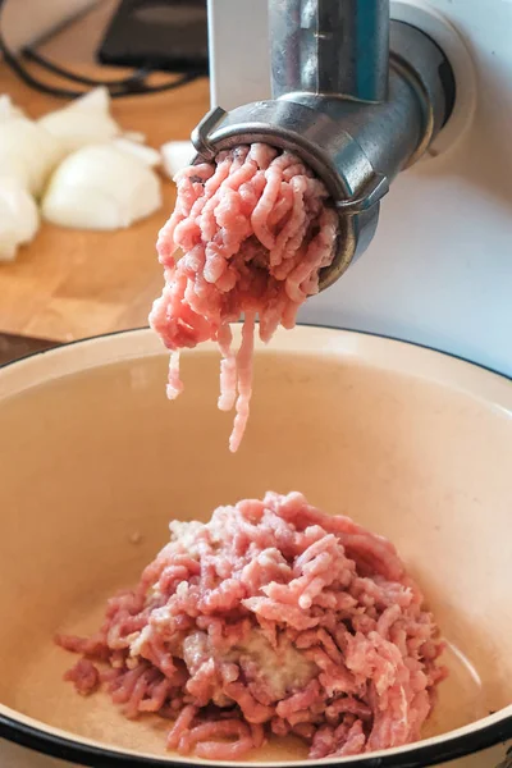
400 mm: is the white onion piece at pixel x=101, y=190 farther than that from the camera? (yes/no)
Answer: yes
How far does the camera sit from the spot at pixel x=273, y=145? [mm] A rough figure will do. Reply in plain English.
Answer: The spot at pixel x=273, y=145 lies at roughly 518 mm from the camera.
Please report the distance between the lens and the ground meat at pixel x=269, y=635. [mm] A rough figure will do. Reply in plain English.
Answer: The ground meat at pixel x=269, y=635 has a depth from the camera of 567 mm.
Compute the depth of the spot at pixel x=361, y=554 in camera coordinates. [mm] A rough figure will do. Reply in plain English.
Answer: From the viewpoint of this photo, the spot at pixel x=361, y=554 is 592 mm away.
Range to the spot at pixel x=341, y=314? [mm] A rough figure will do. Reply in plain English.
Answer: The range from the camera to the spot at pixel x=341, y=314 is 643 mm.
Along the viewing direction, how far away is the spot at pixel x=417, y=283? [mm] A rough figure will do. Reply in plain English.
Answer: The distance from the camera to the spot at pixel x=417, y=283 is 619 mm.
